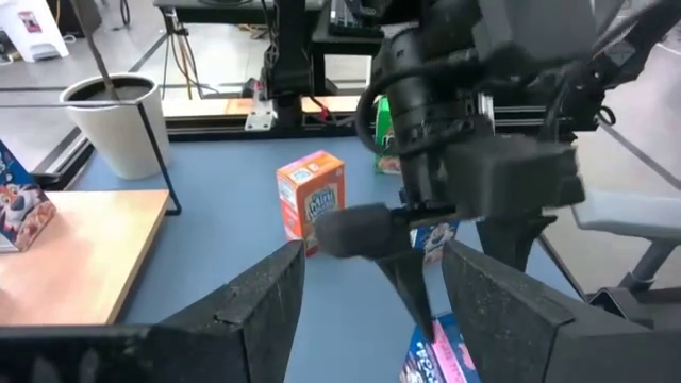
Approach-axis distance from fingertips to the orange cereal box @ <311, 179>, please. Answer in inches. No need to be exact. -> Approx. 11 in
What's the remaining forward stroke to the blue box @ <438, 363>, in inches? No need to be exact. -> Approx. 4 in
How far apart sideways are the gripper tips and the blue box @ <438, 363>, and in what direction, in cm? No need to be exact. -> 6 cm right
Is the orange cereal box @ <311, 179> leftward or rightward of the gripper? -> Left
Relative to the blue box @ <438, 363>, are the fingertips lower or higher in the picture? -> Higher
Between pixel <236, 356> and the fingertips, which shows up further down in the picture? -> Pixel <236, 356>
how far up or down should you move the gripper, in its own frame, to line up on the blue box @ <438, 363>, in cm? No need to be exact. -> 14 cm down
